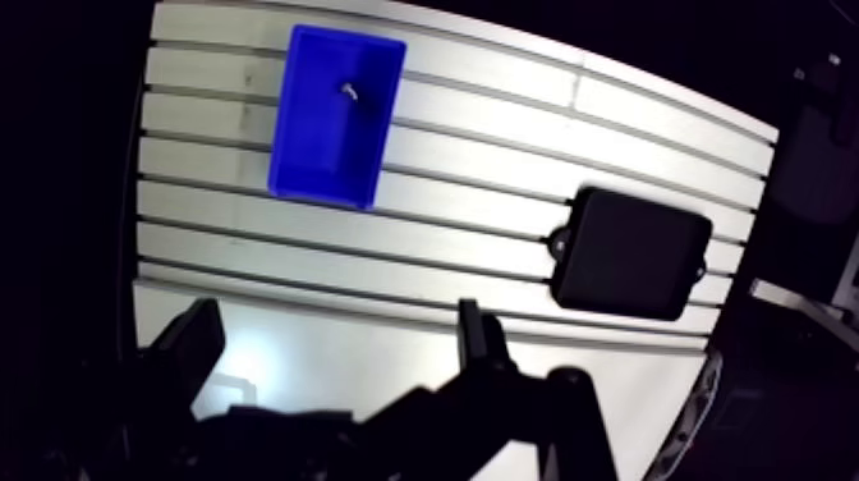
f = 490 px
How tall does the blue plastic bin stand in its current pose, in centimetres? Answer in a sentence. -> Its top is 6.8 cm up.
